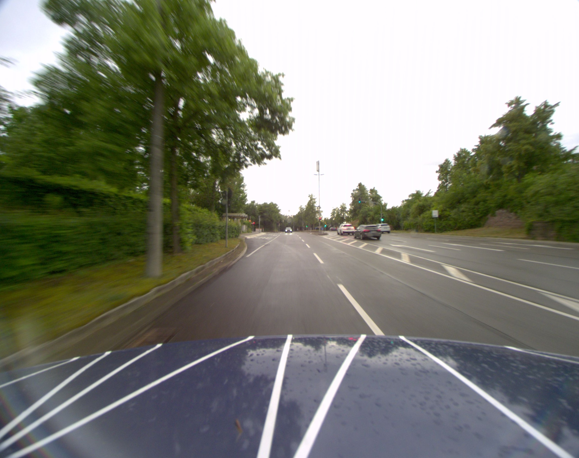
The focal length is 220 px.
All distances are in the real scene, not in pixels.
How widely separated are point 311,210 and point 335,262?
60164 millimetres

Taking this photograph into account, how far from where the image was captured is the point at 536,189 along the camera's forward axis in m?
15.8

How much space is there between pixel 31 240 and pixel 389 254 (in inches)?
492

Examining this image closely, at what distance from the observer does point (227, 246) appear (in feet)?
42.2

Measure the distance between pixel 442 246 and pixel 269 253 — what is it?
11.6m

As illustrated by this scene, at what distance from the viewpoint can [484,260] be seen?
938 cm

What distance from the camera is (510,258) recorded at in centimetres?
945

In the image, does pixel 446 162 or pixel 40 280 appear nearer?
pixel 40 280

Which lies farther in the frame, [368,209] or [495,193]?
[368,209]

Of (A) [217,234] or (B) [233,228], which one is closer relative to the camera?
(A) [217,234]

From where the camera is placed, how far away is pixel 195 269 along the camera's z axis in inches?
235

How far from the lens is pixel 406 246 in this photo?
15.0 meters

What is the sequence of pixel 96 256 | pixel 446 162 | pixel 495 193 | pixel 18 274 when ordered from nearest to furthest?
1. pixel 18 274
2. pixel 96 256
3. pixel 495 193
4. pixel 446 162

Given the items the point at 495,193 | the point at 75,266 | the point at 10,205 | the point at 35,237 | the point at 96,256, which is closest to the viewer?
the point at 35,237

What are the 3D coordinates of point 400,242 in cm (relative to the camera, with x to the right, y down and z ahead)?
(946, 112, 1849)

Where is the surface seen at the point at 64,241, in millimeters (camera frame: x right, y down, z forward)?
(-4125, 225, 4015)

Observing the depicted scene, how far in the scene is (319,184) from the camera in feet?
140

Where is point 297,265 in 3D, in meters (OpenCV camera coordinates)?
(0.33, 1.48, 8.79)

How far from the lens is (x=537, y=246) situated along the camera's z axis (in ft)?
43.5

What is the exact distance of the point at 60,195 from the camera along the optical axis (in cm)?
763

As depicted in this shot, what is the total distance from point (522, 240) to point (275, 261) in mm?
17758

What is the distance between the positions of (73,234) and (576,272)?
13.6 meters

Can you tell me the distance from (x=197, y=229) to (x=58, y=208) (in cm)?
462
